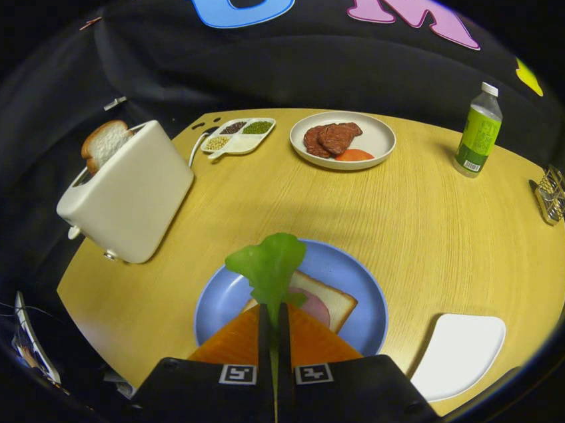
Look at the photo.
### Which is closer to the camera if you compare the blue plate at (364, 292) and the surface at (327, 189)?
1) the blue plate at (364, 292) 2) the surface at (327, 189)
1

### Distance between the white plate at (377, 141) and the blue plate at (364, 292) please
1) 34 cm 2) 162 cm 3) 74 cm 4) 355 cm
1

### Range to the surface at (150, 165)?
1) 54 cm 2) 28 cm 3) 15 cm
2

